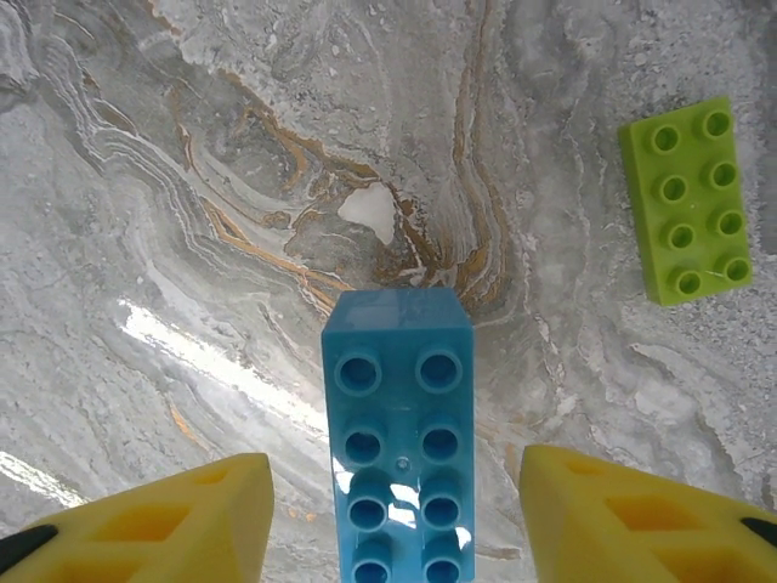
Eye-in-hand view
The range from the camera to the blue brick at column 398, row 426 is 10.6 centimetres.
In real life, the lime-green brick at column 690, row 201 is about 6.3 centimetres long.
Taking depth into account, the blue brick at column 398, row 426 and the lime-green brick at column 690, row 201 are 12.4 centimetres apart.
